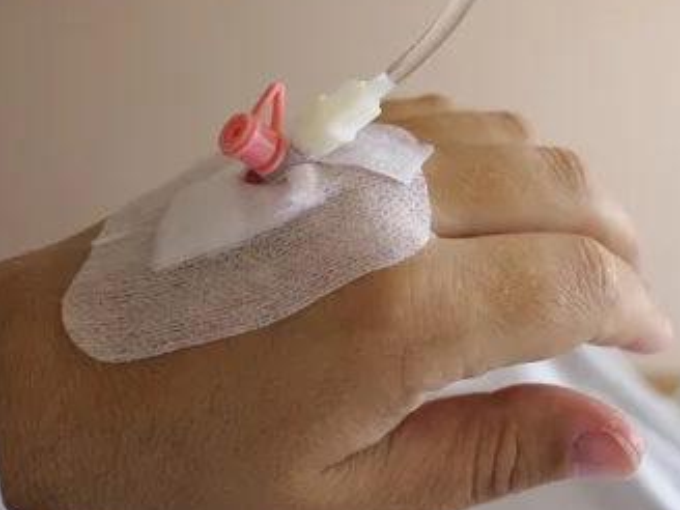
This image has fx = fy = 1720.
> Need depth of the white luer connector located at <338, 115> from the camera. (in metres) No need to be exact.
0.33
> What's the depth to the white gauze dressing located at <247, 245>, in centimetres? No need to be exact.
32
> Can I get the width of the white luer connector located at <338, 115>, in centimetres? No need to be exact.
1
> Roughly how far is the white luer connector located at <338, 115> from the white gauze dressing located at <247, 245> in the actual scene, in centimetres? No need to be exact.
3
